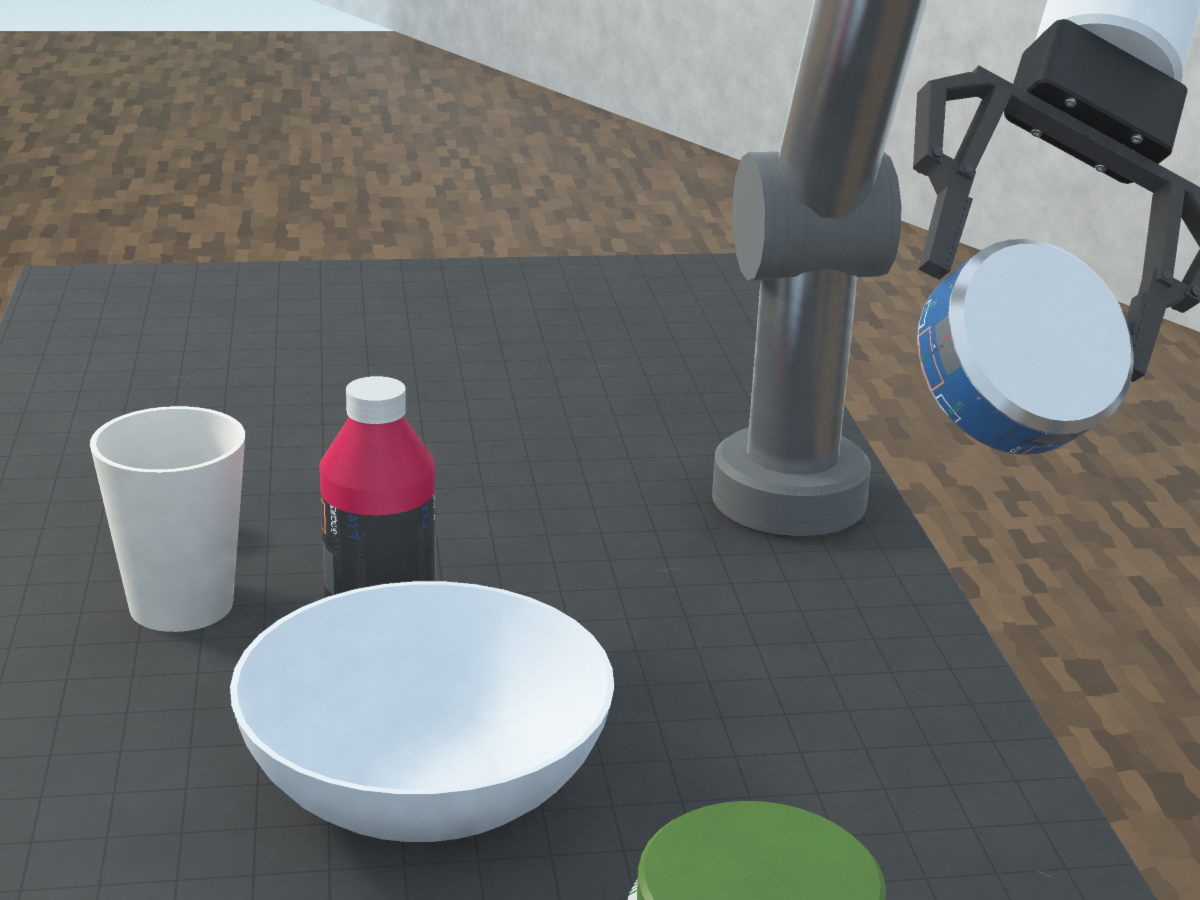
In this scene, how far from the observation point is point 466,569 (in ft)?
3.401

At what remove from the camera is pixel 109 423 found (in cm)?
95.9

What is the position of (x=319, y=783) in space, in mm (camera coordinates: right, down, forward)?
(-118, 141, 758)

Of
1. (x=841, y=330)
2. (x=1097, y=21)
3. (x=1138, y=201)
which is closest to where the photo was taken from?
(x=1097, y=21)

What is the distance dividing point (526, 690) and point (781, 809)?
0.905 feet

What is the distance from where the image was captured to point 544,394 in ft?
4.133

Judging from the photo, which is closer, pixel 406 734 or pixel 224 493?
pixel 406 734

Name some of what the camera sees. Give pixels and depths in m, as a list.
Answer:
- bottle (377, 494): 0.909 m
- cup (173, 511): 0.925 m

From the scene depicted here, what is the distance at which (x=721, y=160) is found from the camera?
412.0cm

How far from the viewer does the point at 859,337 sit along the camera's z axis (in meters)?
3.186

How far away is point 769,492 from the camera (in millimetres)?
1069

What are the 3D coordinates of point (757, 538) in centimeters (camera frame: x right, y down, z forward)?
(9.5, 5.3, 108.2)

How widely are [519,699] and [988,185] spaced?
2875 millimetres

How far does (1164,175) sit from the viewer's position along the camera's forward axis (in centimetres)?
78.6

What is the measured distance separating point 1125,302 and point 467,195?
54.12 inches

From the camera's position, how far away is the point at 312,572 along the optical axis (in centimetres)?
102.8

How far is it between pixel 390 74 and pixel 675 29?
894mm

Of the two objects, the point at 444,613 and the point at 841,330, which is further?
the point at 841,330
